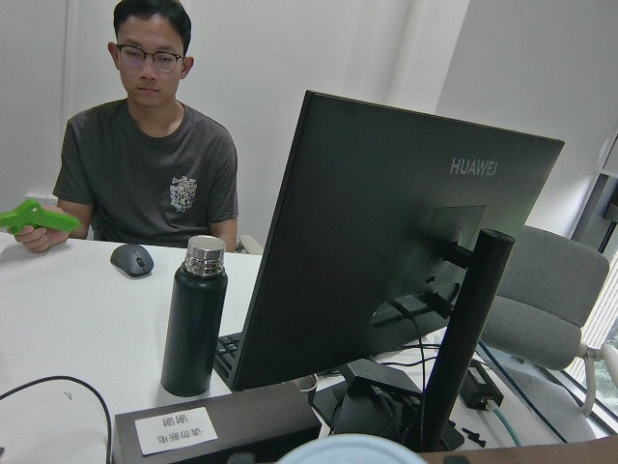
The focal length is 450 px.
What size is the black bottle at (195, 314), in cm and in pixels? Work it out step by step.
True size ≈ 23.0 cm
Edge pixels: (183, 395), (207, 235)
Apparent size = √((207 - 183)² + (395 - 235)²) = 162 px
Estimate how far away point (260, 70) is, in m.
2.154
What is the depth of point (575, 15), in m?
1.701
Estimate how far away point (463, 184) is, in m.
0.535
